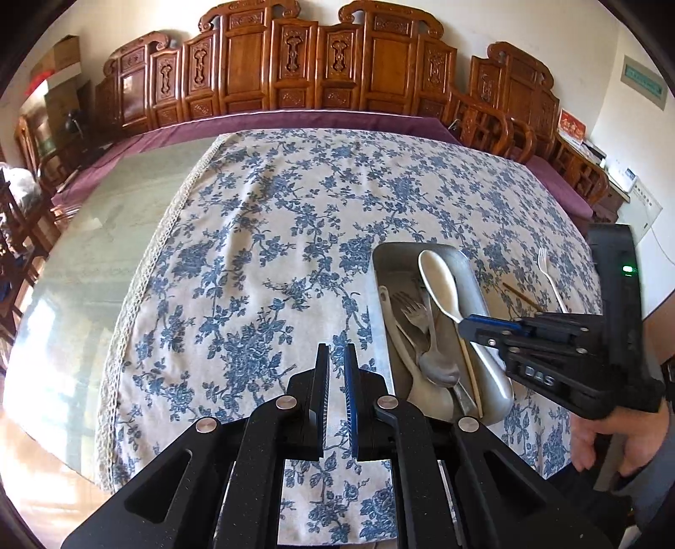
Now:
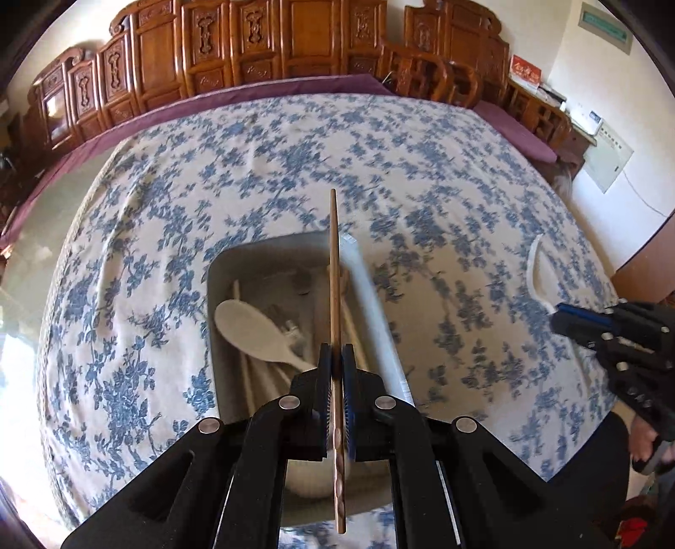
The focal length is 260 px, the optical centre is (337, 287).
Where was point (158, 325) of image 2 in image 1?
[298, 293]
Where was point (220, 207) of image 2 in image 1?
[347, 214]
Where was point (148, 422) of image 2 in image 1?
[279, 372]
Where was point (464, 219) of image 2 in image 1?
[521, 256]
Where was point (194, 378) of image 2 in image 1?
[336, 337]
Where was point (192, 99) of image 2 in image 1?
[275, 112]
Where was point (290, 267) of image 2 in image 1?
[413, 267]
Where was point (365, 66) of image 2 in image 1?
[433, 110]
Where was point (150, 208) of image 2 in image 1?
[277, 199]
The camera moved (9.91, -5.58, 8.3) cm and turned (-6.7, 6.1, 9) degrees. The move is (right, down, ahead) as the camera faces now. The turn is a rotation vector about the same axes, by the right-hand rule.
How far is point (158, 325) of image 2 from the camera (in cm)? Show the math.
Same point in image 1: (298, 293)
Lens distortion: too large to triangulate
Estimated depth ~ 21.1 cm
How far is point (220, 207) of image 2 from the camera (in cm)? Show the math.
Same point in image 1: (347, 214)
Lens distortion: too large to triangulate
Estimated depth ~ 28.8 cm
